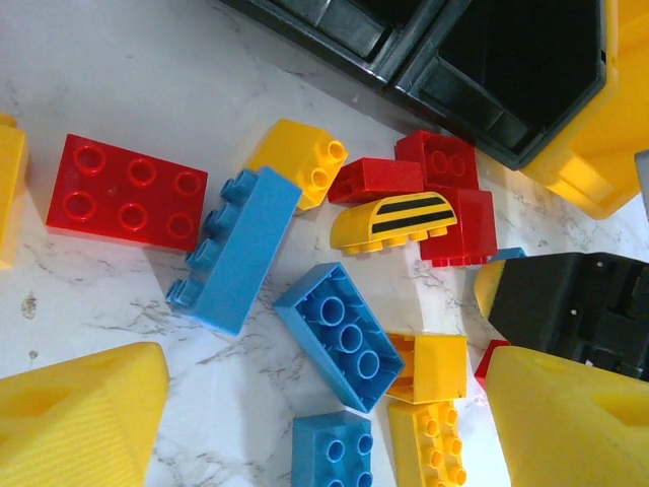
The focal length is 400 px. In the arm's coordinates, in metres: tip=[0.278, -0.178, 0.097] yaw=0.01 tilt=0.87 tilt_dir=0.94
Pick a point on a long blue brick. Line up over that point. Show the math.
Long blue brick: pixel (332, 443)
Going straight down, the gripper lands at: (207, 336)
Gap right in the image ≈ 0.047 m
Gap up in the image ≈ -0.044 m
Image right, in the arm's axes = (cos(yaw), sin(yaw)) = (cos(0.01), sin(0.01)) = (1.000, 0.010)
Image up, in the arm's axes = (-sin(yaw), cos(yaw)) = (-0.010, 1.000)
Move = gap right × image right + gap up × image up = 0.047 × (1.000, 0.010) + (-0.044) × (-0.010, 1.000) = (0.047, -0.044) m
New position = tip + move = (0.278, -0.178) + (0.047, -0.044) = (0.325, -0.222) m
Length of the move = √(0.047² + (-0.044)²) = 0.064 m
Lined up before moving (within 0.02 m)? 0.064 ≥ 0.02, so no
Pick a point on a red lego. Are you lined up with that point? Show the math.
Red lego: pixel (114, 192)
Going straight down, the gripper lands at: (207, 336)
Gap right in the image ≈ -0.041 m
Gap up in the image ≈ 0.051 m
Image right, in the arm's axes = (cos(yaw), sin(yaw)) = (cos(0.01), sin(0.01)) = (1.000, 0.010)
Image up, in the arm's axes = (-sin(yaw), cos(yaw)) = (-0.010, 1.000)
Move = gap right × image right + gap up × image up = -0.041 × (1.000, 0.010) + 0.051 × (-0.010, 1.000) = (-0.042, 0.051) m
New position = tip + move = (0.278, -0.178) + (-0.042, 0.051) = (0.236, -0.127) m
Length of the move = √((-0.042)² + 0.051²) = 0.066 m
Lined up (within 0.02 m)? 0.066 ≥ 0.02, so no
